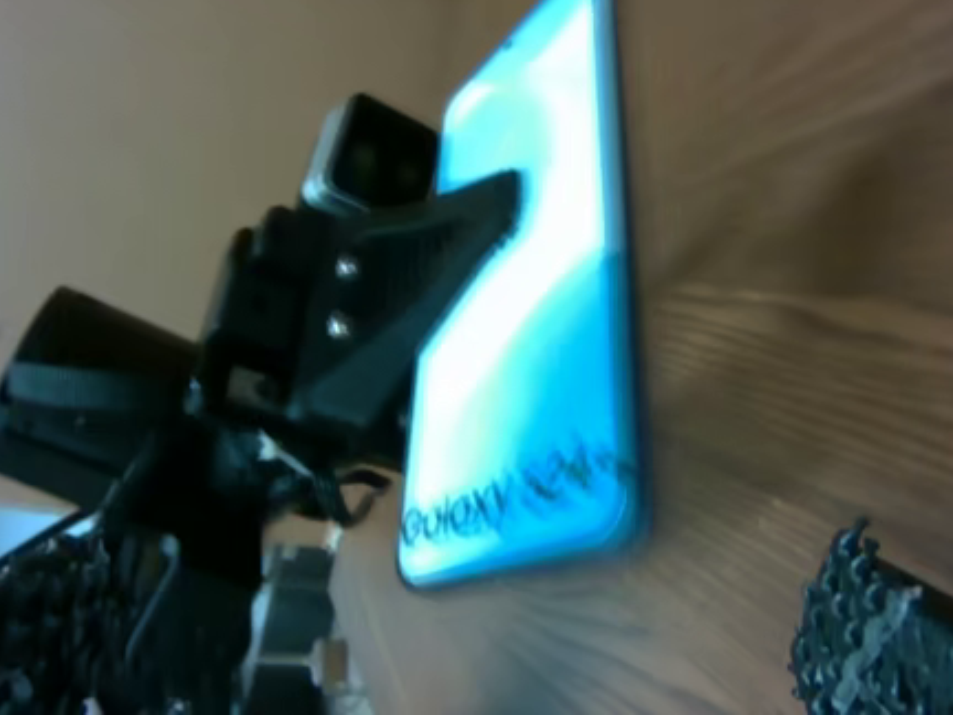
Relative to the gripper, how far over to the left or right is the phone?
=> 0.010 metres to the right.
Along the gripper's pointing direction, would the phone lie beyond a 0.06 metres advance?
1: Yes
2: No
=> 2
